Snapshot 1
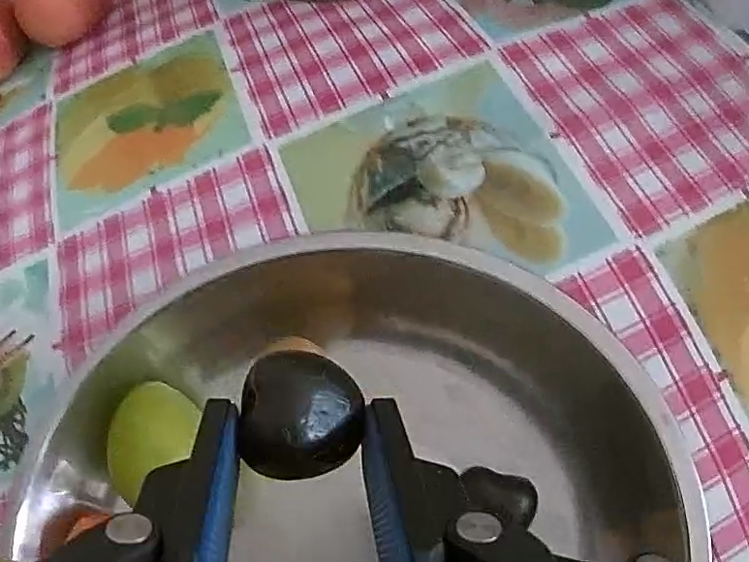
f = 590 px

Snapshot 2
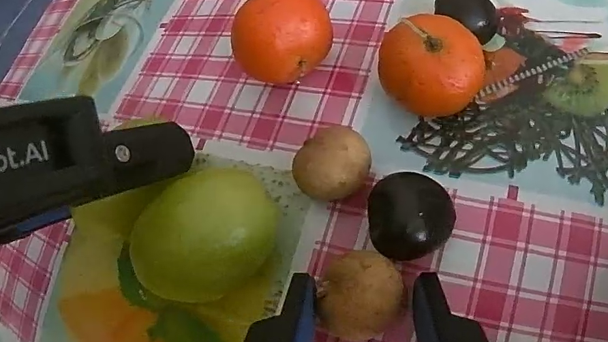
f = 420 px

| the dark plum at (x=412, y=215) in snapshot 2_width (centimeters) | 3 |
